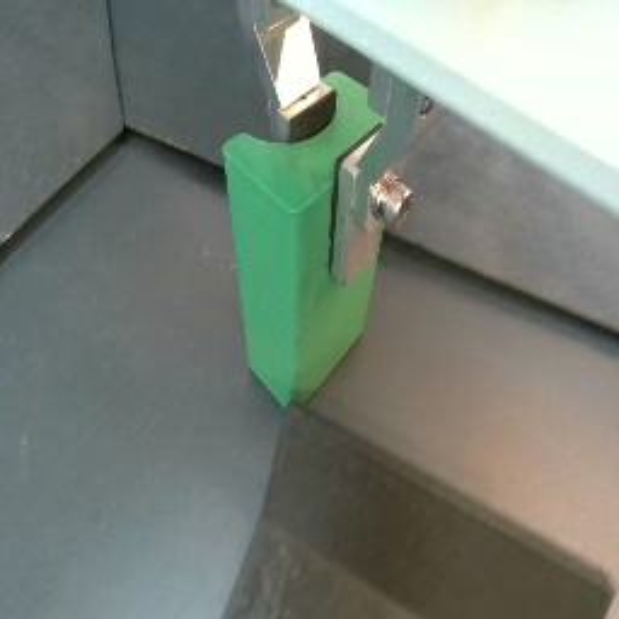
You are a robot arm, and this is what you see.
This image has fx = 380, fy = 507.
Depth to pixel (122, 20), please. About 29.1 centimetres
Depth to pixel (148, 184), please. About 27.5 centimetres
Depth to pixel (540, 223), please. About 21.6 centimetres
